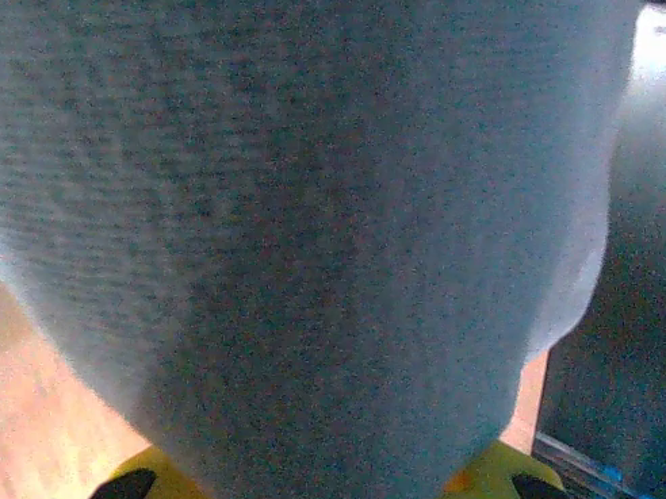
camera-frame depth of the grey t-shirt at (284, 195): 52 millimetres.
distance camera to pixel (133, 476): 63 millimetres.
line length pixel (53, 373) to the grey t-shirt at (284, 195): 68 millimetres.
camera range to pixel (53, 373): 94 millimetres.
